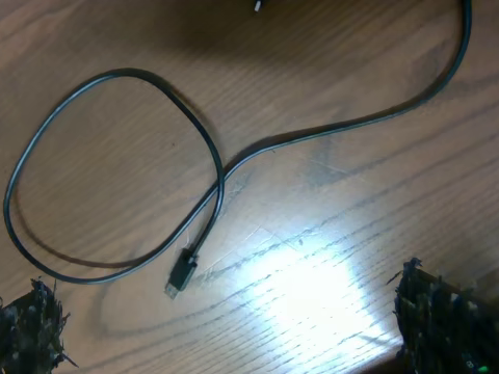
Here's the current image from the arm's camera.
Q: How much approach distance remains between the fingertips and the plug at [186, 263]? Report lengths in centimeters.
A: The fingertips would draw level with the plug at [186, 263] after a forward move of 15 cm.
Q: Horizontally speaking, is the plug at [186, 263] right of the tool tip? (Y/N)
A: N
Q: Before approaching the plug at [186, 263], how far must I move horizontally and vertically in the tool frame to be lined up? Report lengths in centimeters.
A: In the tool frame, pointing the fingers straight at the plug at [186, 263] calls for a shift of 3 cm left and 10 cm down.
